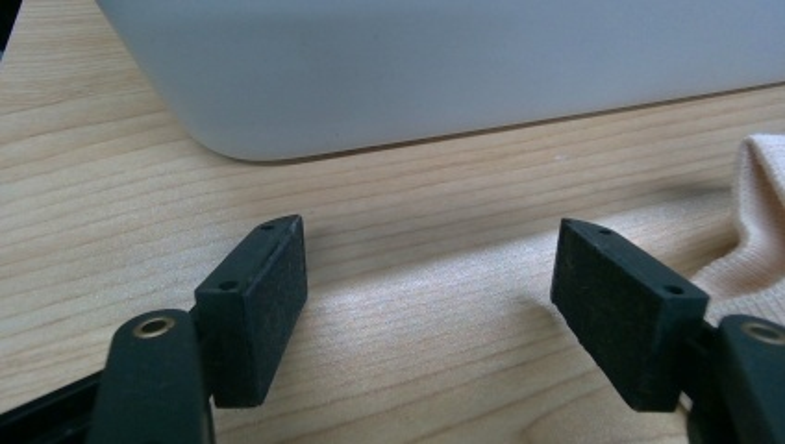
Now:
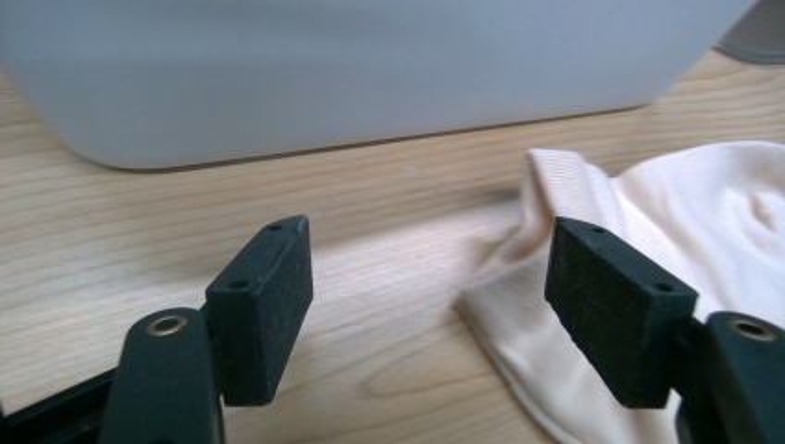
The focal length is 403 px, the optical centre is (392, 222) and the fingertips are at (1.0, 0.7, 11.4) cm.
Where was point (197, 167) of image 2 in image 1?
[322, 157]
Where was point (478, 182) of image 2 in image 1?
[648, 174]
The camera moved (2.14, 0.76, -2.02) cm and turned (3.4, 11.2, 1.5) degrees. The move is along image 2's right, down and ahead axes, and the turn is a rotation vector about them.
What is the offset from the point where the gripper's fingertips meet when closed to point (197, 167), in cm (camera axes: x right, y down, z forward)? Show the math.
Match in image 1: (322, 157)
Lens distortion: small
Without the rotation = (322, 157) rotated by (-3.4, -11.2, -1.5) degrees = (236, 181)
Disparity in x = 236 − 197 = 39 px
Pixels from centre = 236 − 392 = -156 px
Depth = (focal length × move right − pixels from centre × move ahead) / disparity = (403 × 2.14 − (-156) × (-2.02)) / 39 = (862.42 − 315.12) / 39 = 547.3 / 39 = 14.0 cm
Right of the camera = (x − centre x) × depth / focal length = (197 − 392) × 14.0 / 403 = -6.8 cm
Down from the camera = (y − centre y) × depth / focal length = (167 − 222) × 14.0 / 403 = -1.9 cm
Offset = (right, down, depth) − fingertips = (-6.8, -1.9, 14.0) − (1.0, 0.7, 11.4) = (-7.8, -2.6, 2.6) cm
Between the fingers? no
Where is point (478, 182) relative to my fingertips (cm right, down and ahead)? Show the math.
Match in image 1: (648, 174)
Lens distortion: small
Without the rotation = (648, 174) rotated by (-3.4, -11.2, -1.5) degrees = (547, 196)
Disparity in x = 547 − 478 = 69 px
Pixels from centre = 547 − 392 = 155 px
Depth = (focal length × move right − pixels from centre × move ahead) / disparity = (403 × 2.14 − 155 × (-2.02)) / 69 = (862.42 − (-313.1)) / 69 = 1175.52 / 69 = 17.0 cm
Right of the camera = (x − centre x) × depth / focal length = (478 − 392) × 17.0 / 403 = 3.6 cm
Down from the camera = (y − centre y) × depth / focal length = (182 − 222) × 17.0 / 403 = -1.7 cm
Offset = (right, down, depth) − fingertips = (3.6, -1.7, 17.0) − (1.0, 0.7, 11.4) = (2.6, -2.4, 5.6) cm
Between the fingers? no
